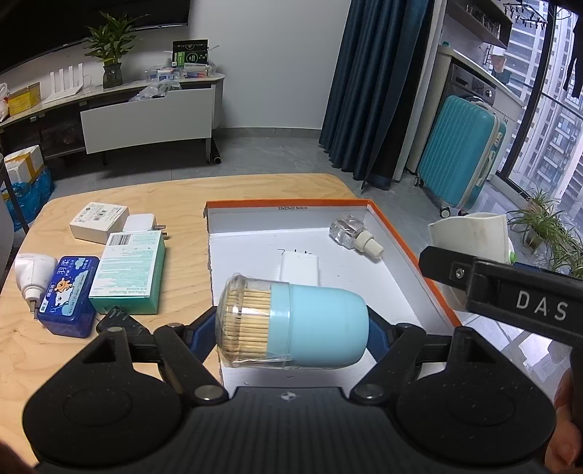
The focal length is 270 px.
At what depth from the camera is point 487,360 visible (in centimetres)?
6.7

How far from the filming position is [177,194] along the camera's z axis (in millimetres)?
401

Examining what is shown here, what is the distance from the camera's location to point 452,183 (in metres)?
1.154

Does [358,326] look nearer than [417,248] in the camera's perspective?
Yes

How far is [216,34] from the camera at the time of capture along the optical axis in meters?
1.077

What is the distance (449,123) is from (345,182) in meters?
0.665

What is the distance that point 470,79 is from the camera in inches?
45.07

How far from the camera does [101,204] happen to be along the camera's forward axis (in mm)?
315

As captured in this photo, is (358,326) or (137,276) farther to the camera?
(137,276)

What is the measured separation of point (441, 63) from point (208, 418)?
178.0 cm

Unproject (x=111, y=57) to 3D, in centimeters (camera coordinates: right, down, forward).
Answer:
(-81.8, -88.4, 80.2)

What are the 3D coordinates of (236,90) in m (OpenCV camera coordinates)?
(-0.312, -0.927, 1.367)

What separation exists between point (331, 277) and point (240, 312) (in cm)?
21.0

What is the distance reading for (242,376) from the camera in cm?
21.0

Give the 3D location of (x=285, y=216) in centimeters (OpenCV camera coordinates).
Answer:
(-0.5, -4.3, 34.8)

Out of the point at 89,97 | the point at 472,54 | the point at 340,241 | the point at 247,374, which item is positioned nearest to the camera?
the point at 247,374

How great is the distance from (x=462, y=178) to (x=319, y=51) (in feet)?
3.542

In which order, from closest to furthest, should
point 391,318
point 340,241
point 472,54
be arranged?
point 391,318
point 340,241
point 472,54

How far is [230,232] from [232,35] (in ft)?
4.575

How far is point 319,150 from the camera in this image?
1.607 metres

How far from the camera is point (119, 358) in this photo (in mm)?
69

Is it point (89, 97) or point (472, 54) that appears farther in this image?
point (472, 54)

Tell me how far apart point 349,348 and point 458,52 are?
1738 millimetres
